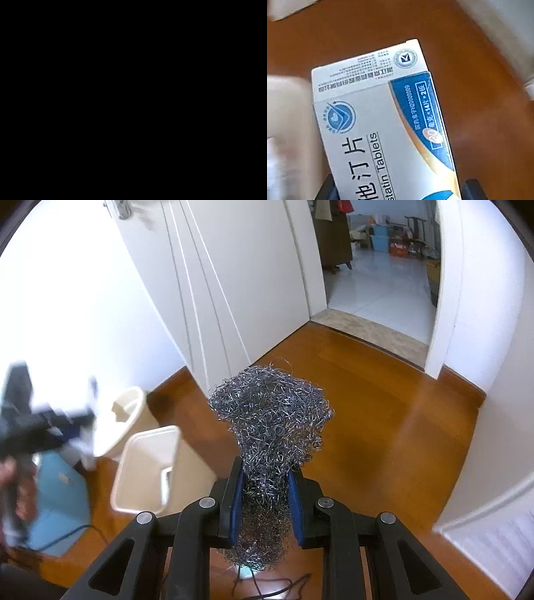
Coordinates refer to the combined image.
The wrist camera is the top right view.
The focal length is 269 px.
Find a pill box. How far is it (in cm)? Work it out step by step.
Location: (393, 168)
Edge pixels: (338, 191), (453, 161)
Apparent span = sqrt((453 - 338)^2 + (191 - 161)^2) = 119 px
Physical span: about 4.9 cm
Distance from the camera = focal length * physical span / apparent span = 269 * 4.9 / 119 = 11.1 cm
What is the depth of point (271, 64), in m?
0.636
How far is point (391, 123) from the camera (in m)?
0.105
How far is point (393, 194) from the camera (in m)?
0.104
